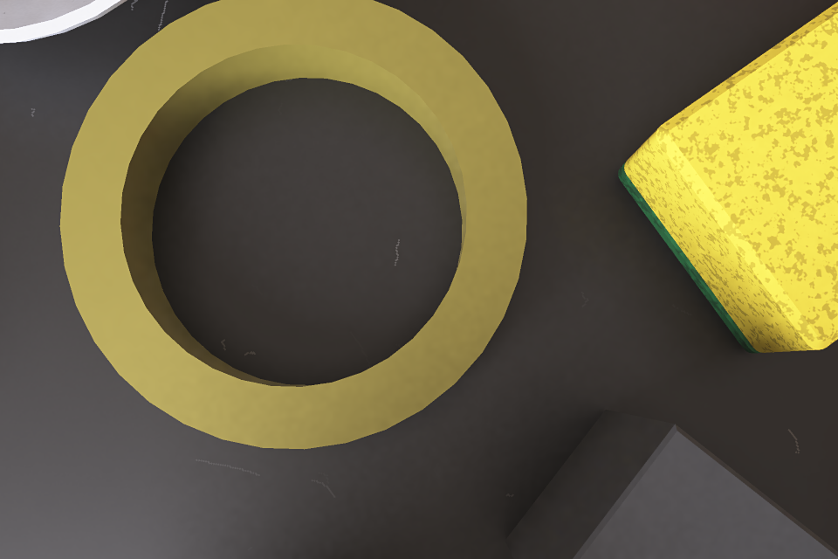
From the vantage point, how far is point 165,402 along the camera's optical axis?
0.665 feet

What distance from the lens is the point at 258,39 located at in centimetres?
21.0

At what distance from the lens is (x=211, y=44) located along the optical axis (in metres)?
0.210

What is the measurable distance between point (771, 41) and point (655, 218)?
0.055 metres

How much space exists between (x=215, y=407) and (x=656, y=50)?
0.137 m

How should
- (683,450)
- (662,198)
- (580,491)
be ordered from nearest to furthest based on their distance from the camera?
(683,450) → (580,491) → (662,198)

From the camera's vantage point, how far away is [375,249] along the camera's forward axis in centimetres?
23.0

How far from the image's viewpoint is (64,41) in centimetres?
23.5

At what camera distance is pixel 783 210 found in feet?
0.622

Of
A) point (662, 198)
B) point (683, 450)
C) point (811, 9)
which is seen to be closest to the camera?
point (683, 450)

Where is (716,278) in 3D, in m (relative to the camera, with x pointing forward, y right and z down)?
(0.212, 0.067, 0.000)

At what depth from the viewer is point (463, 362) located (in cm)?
20.3

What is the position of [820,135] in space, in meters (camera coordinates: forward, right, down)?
(0.191, 0.081, -0.029)

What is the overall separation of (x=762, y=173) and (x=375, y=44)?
0.087 metres

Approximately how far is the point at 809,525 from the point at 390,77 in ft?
0.472

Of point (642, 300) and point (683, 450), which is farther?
point (642, 300)

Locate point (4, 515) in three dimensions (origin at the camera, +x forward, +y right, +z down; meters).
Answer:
(0.224, -0.098, 0.056)

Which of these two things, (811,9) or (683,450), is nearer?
(683,450)

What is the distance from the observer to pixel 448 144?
0.214 metres

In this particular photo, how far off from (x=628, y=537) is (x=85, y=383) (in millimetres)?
135

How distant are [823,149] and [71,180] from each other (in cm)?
15.9

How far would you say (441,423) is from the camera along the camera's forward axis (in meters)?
0.226
